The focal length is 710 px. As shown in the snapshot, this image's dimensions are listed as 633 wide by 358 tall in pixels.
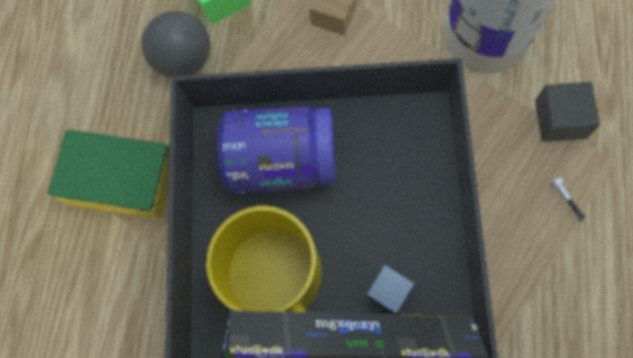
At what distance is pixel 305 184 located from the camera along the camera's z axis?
0.628 m

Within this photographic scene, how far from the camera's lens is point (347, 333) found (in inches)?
20.64

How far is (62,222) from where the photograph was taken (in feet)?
2.251

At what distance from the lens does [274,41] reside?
718 mm

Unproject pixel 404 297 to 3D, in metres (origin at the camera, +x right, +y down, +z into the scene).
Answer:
(0.075, 0.101, 0.617)

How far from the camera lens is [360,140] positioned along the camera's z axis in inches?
26.91

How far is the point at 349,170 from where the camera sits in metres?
0.677

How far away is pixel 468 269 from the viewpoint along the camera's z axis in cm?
64.5

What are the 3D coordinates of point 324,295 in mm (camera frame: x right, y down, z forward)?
(7, 105, 650)

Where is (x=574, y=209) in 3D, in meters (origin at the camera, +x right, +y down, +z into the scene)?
(0.236, 0.028, 0.650)

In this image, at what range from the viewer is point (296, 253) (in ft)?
2.155

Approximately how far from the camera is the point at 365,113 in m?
0.690

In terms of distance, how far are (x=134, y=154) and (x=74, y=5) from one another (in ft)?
0.667
